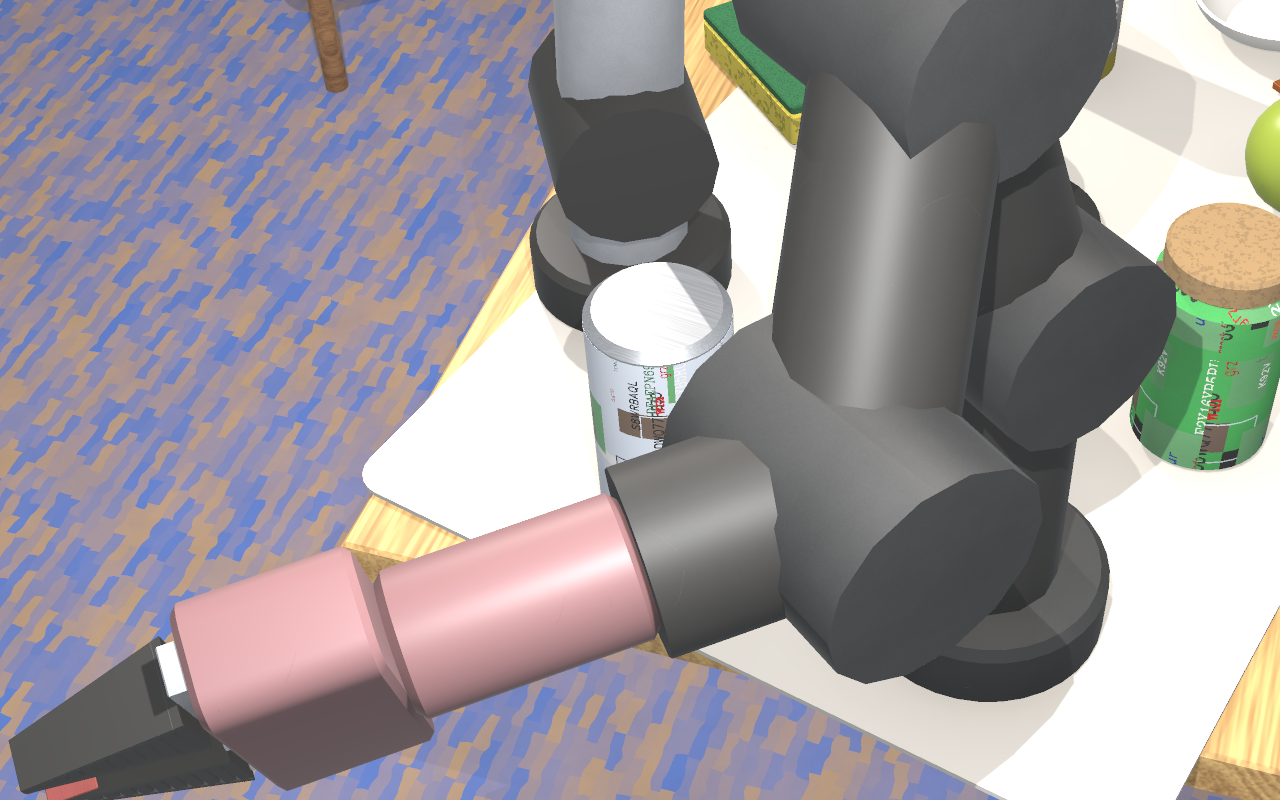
Prompt: the jar at (1215, 340) or point (207, 748) nearer to camera
Response: Point (207, 748).

Prompt: What's the distance from my viewpoint to point (1215, 282)? [inches] No need to be exact. Write numbers in words.
Response: Thirty-three inches.

Prompt: Work out how far point (356, 377) is from point (1231, 294). [inches] No need to be exact. Write numbers in words.
Response: Fifty-one inches.

